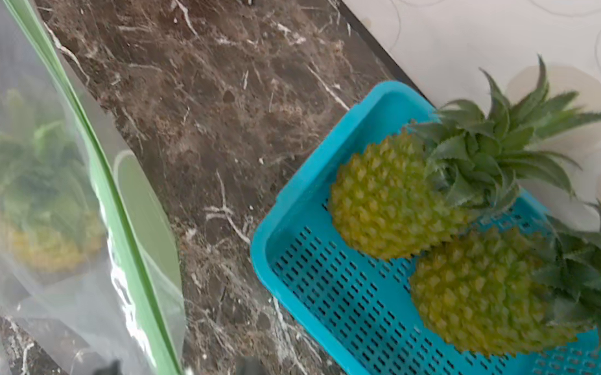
Tell me if the surface at (329, 162) is beyond 70 centimeters from the camera. (yes/no)
No.
Give me the depth of the surface at (415, 110). (in centimetres) Roughly is fine. Tell me briefly.
I'd estimate 52 centimeters.
Work out which of the surface at (151, 51) and the surface at (539, 263) is closer to the camera. Tell me briefly.
The surface at (539, 263) is closest.
Can you tell how far the surface at (196, 49) is from the camera in centimetres? Roughly is fine. Tell me briefly.
Depth: 54 centimeters.
Please compute the straight-line distance between the surface at (151, 51) and the surface at (415, 110). (in centimetres) Roughly is fine. Tell me briefly.
Best guess: 31 centimeters.
Distance from the surface at (539, 263) to the surface at (329, 162) in centimetres? Roughly is fine. Tell me briefly.
I'd say 18 centimeters.
Can you tell how far the surface at (257, 219) is from the camera in centimetres? Roughly is fine. Tell me briefly.
Depth: 51 centimeters.
